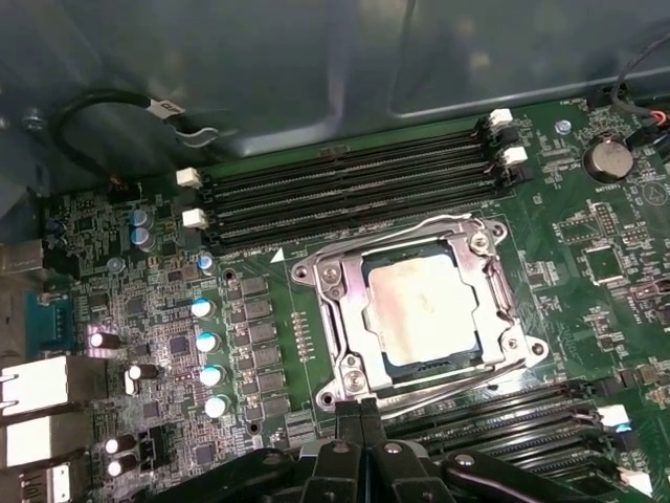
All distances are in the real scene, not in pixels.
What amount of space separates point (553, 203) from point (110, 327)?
0.699 feet

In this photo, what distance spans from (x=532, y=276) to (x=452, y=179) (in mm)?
58

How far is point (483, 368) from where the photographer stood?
17.5 cm

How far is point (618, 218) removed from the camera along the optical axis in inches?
7.85

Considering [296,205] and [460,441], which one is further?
[296,205]

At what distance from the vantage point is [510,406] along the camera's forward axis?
173 mm

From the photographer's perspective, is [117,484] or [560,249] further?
[560,249]

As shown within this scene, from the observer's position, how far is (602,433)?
16.2cm

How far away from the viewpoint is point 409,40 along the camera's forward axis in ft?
0.511

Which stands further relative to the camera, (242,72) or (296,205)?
(296,205)

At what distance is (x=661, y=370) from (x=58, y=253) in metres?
0.266

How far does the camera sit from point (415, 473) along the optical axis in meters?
0.094

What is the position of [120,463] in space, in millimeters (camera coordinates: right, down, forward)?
(-80, 78, 155)

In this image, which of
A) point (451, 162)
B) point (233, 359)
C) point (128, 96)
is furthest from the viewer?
point (451, 162)

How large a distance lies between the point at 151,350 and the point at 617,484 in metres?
0.190

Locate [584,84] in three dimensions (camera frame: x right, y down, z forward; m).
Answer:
(0.129, -0.088, 0.210)

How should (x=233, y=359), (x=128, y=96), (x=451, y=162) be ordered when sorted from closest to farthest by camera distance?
1. (x=128, y=96)
2. (x=233, y=359)
3. (x=451, y=162)

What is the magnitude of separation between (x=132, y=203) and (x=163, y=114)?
2.08 inches

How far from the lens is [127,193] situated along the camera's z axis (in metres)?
0.198

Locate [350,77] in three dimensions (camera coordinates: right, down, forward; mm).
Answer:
(7, -73, 169)

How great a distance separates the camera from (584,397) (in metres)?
0.164

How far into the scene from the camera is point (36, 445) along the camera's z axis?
0.142m

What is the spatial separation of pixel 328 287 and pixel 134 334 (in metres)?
0.087
